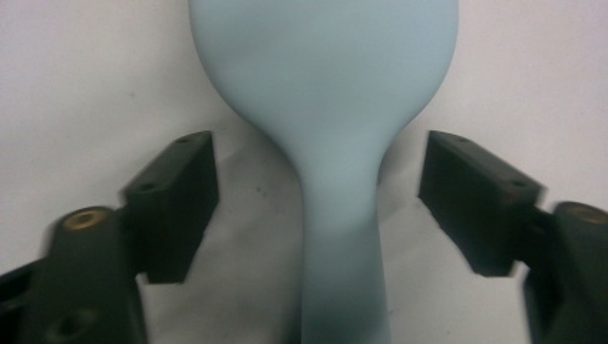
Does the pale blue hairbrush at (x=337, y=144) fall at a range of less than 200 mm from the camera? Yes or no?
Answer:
Yes
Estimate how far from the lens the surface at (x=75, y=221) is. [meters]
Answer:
0.061 m
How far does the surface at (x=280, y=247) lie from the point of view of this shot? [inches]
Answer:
4.3 in
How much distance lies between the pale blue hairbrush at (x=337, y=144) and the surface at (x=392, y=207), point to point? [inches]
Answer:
1.9 in
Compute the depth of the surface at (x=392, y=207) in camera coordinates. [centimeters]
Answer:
11.3 cm
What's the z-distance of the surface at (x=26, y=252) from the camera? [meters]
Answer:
0.101 m
